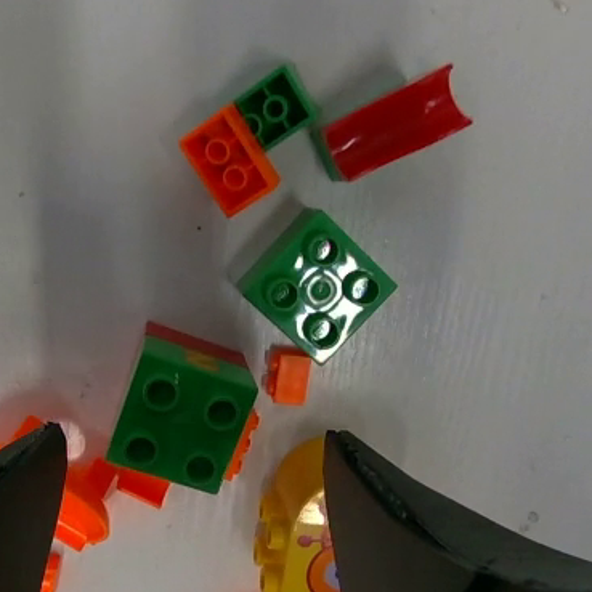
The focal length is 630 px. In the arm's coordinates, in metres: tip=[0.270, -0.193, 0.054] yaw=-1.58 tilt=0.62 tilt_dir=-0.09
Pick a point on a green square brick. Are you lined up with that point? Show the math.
Green square brick: at (313, 283)
Spot straight below the gripper: (192, 426)
Gap right in the image ≈ 0.033 m
Gap up in the image ≈ 0.033 m
Image right, in the arm's axes = (cos(yaw), sin(yaw)) = (cos(-1.58), sin(-1.58)) = (-0.009, -1.000)
Image up, in the arm's axes = (-sin(yaw), cos(yaw)) = (1.000, -0.009)
Move = gap right · image right + gap up · image up = 0.033 · (-0.009, -1.000) + 0.033 · (1.000, -0.009) = (0.033, -0.033) m
Goal = tip + move = (0.270, -0.193) + (0.033, -0.033) = (0.303, -0.226) m
Distance to move = √(0.033² + (-0.033)²) = 0.047 m
Lined up (within 0.02 m)? 0.047 ≥ 0.02, so no
